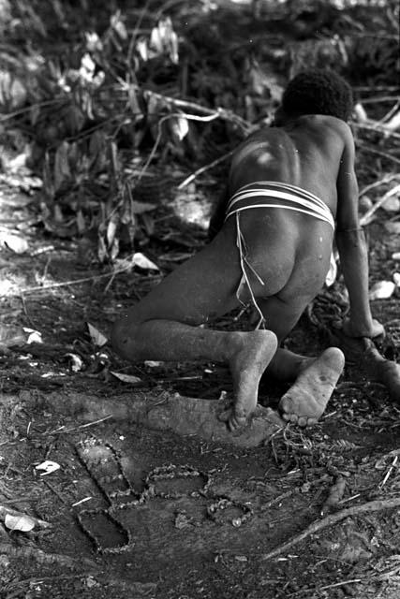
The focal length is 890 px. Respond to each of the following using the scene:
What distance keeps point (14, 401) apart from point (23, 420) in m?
0.08

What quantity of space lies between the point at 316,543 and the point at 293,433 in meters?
0.51

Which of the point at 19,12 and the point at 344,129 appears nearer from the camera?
the point at 344,129

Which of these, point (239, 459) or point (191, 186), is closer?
point (239, 459)

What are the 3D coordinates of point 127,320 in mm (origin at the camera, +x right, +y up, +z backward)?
(-238, -70, -2945)

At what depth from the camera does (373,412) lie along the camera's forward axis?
302cm

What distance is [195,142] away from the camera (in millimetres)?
4691

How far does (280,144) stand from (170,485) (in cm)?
118

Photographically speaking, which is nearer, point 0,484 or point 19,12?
point 0,484

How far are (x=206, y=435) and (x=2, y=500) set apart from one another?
67 centimetres

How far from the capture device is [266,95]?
16.2 ft

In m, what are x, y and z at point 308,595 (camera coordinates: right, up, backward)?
(0.26, -0.70, -2.12)

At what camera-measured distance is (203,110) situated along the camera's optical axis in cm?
447

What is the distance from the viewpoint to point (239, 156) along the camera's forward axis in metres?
3.04

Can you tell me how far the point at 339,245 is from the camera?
132 inches

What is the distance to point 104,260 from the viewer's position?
4.01 m

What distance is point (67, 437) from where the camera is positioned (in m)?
2.70

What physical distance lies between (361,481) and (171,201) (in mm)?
2255

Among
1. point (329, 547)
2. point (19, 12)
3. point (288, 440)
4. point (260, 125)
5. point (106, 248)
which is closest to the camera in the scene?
point (329, 547)

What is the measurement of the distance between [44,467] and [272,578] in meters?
0.76

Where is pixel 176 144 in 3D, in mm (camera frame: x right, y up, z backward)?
(-122, 807, -4637)

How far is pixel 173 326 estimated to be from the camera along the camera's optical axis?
9.34 ft

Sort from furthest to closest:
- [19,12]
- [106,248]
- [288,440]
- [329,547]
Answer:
[19,12], [106,248], [288,440], [329,547]
